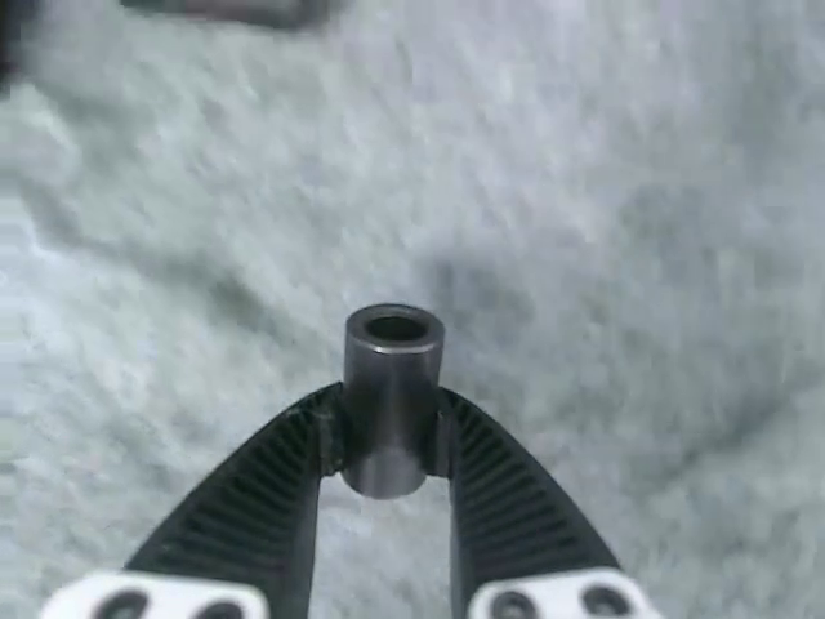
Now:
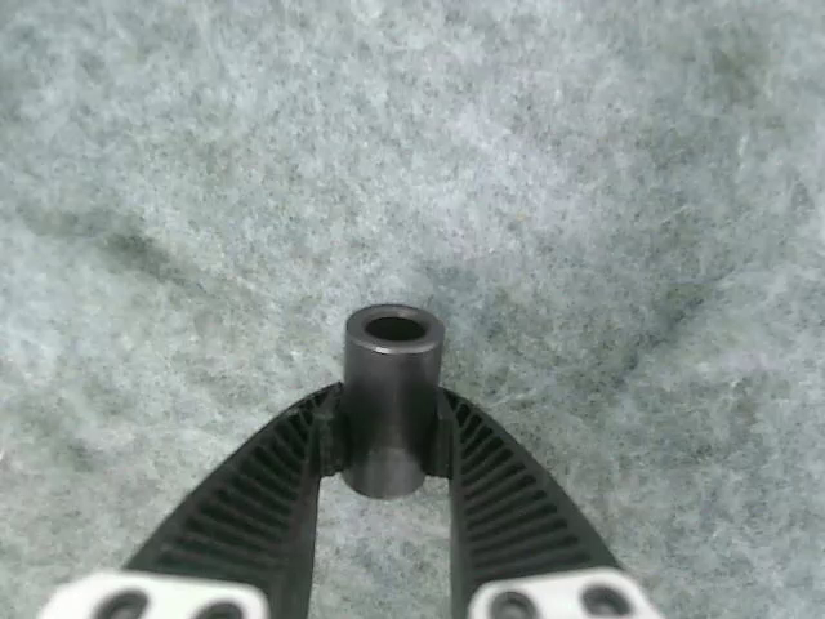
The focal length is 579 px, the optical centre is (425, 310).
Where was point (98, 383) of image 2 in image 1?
[187, 415]
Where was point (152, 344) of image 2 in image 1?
[240, 387]
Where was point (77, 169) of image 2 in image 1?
[188, 214]
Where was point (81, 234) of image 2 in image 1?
[186, 276]
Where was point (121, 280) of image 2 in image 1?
[218, 325]
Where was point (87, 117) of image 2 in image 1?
[202, 165]
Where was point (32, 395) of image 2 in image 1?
[124, 417]
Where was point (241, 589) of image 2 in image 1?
on the gripper
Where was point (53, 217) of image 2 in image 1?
[160, 257]
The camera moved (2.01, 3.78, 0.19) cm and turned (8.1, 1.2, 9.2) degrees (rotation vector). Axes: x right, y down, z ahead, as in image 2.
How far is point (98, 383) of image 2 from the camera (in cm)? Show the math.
Same point in image 1: (187, 415)
Lens distortion: small
Without the rotation = (187, 415) rotated by (-8.1, -1.2, -9.2) degrees = (190, 544)
Parallax in y = 544 − 383 = 161 px
Pixels from centre = 544 − 310 = 234 px
Depth = (focal length × move down − pixels from centre × move ahead) / parallax = (579 × 3.78 − 234 × 0.19) / 161 = (2188.62 − 44.46) / 161 = 2144.16 / 161 = 13.3 cm
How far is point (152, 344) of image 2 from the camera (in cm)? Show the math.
Same point in image 1: (240, 387)
Lens distortion: small
Without the rotation = (240, 387) rotated by (-8.1, -1.2, -9.2) degrees = (242, 504)
Parallax in y = 504 − 344 = 160 px
Pixels from centre = 504 − 310 = 194 px
Depth = (focal length × move down − pixels from centre × move ahead) / parallax = (579 × 3.78 − 194 × 0.19) / 160 = (2188.62 − 36.86) / 160 = 2151.76 / 160 = 13.4 cm
